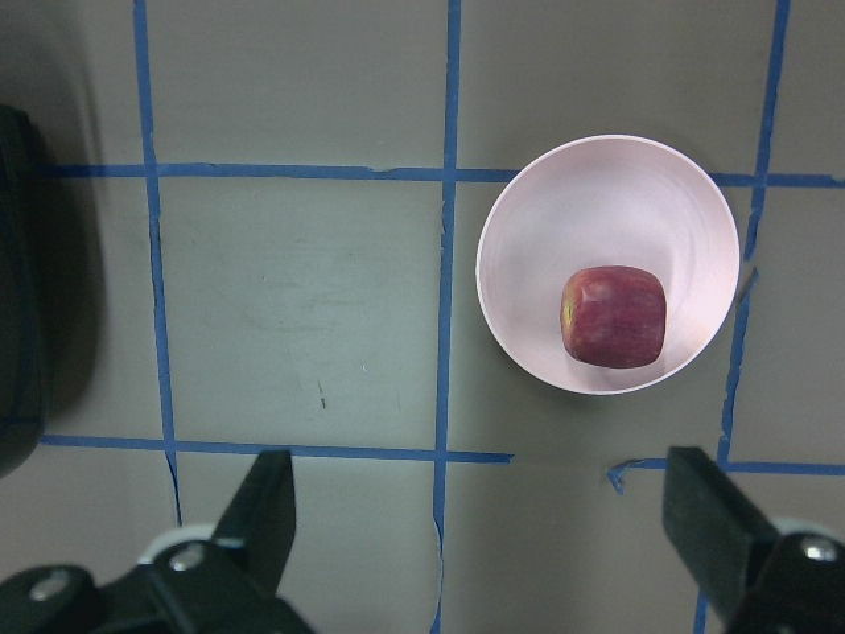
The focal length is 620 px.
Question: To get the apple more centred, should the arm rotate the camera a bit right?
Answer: yes

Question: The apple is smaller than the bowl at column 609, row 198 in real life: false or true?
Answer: true

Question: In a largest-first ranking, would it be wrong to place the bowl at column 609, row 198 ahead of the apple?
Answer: no

